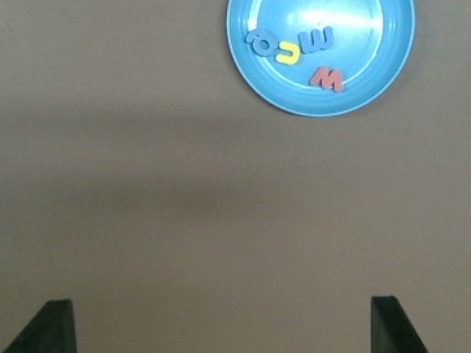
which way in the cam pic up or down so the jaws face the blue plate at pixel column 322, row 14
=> Up
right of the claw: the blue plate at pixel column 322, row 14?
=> Yes
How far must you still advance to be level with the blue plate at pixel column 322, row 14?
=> 398 mm
